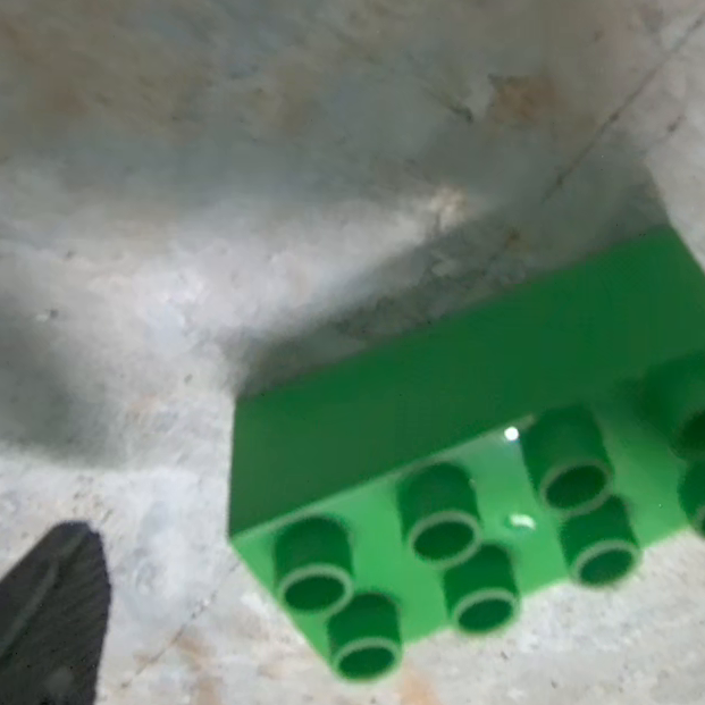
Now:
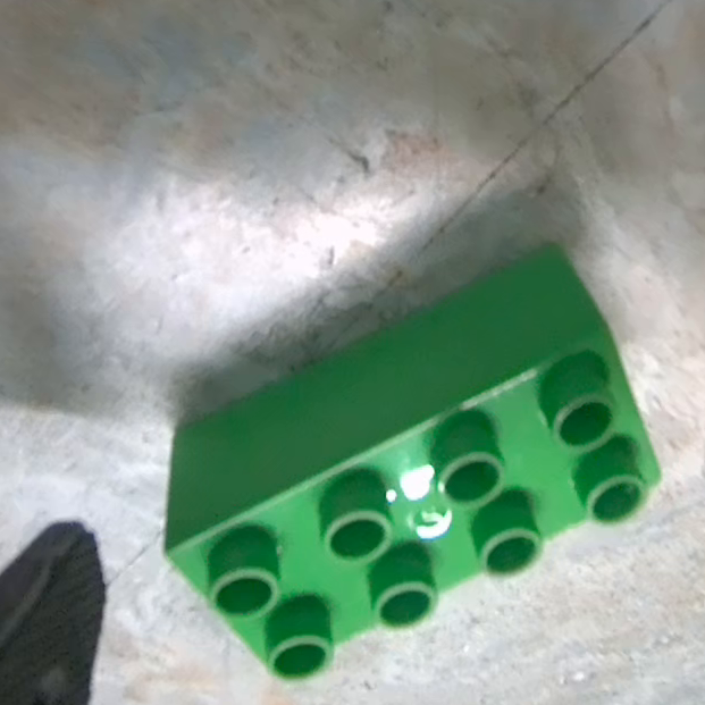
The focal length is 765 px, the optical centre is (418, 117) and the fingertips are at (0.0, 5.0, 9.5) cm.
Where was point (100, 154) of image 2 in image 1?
[176, 131]
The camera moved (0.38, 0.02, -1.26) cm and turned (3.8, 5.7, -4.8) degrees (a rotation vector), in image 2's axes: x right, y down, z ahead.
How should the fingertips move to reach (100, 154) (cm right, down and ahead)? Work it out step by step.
Match in image 1: (176, 131)
Lens distortion: small
Corrected for the turn = (176, 131) rotated by (-3.8, -5.7, 4.8) degrees = (86, 159)
Disparity in x = 86 - 100 = -14 px
Pixels from centre = 86 - 418 = -332 px
Depth = (focal length * move right - pixels from centre * move ahead) / disparity = (765 * 0.38 - (-332) * (-1.26)) / (-14) = (290.7 - 418.32) / (-14) = -127.62 / (-14) = 9.1 cm
Right of the camera = (x - centre x) * depth / focal length = (100 - 418) * 9.1 / 765 = -3.8 cm
Down from the camera = (y - centre y) * depth / focal length = (154 - 117) * 9.1 / 765 = 0.4 cm
From the fingertips = (right, down, depth) - fingertips = (-3.8, 0.4, 9.1) - (0.0, 5.0, 9.5) = (-3.8, -4.6, -0.4) cm
Between the fingers? no
